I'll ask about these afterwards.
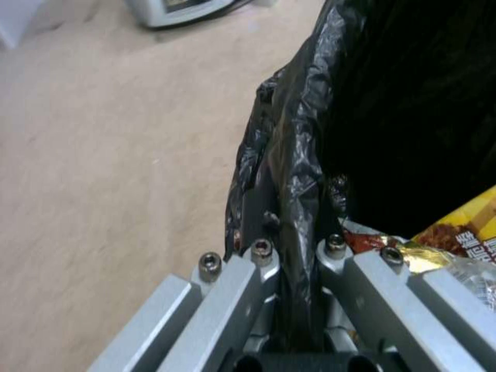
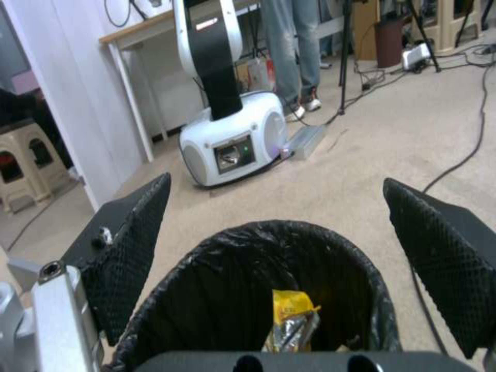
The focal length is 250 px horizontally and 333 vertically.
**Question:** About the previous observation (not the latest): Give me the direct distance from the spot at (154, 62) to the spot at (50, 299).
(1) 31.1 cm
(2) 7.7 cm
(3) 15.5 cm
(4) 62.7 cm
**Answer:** 4

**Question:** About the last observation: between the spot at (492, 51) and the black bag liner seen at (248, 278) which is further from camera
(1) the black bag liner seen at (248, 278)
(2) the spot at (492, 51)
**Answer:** 2

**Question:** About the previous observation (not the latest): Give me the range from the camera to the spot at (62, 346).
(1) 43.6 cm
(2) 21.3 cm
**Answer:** 1

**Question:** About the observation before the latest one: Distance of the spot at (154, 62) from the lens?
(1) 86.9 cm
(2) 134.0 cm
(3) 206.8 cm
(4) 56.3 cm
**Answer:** 1

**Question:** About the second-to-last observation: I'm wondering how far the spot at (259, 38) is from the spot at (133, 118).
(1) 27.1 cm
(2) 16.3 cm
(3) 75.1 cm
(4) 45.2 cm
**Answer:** 4

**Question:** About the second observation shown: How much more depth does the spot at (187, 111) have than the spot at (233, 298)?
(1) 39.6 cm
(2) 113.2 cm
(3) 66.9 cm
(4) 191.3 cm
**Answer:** 4

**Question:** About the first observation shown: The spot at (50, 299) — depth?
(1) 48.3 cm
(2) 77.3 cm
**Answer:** 1

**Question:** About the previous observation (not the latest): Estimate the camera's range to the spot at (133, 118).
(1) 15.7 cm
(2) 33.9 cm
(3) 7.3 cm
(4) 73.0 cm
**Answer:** 4

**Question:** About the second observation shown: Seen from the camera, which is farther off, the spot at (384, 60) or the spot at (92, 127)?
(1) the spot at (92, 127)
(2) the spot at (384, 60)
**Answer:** 2

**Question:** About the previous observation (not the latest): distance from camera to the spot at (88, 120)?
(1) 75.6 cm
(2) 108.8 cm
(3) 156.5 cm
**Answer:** 1

